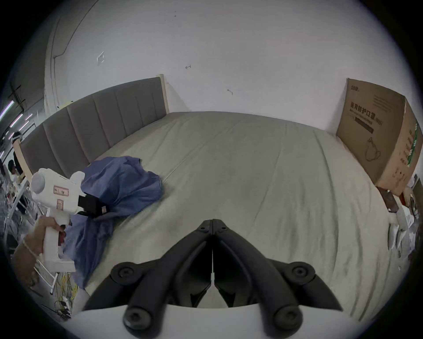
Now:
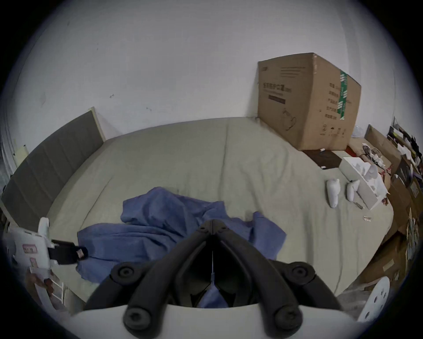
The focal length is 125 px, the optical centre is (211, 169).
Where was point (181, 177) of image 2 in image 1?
[295, 186]
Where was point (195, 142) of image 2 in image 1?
[292, 145]
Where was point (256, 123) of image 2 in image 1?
[339, 142]
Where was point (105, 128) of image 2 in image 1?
[171, 100]
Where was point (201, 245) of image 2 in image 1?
on the gripper
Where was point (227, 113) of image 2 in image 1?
[311, 121]
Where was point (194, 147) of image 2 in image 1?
[294, 151]
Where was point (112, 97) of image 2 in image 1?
[187, 68]
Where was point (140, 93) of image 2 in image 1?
[223, 71]
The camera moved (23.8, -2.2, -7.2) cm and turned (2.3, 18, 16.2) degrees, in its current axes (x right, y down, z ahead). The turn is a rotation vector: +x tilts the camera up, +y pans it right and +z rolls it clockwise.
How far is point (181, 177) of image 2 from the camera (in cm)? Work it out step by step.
In image 1: (295, 186)
Lens distortion: too large to triangulate
Estimated depth: about 42.5 cm
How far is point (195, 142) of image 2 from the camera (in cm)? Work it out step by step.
In image 1: (292, 145)
Lens distortion: too large to triangulate
Estimated depth: about 63.6 cm
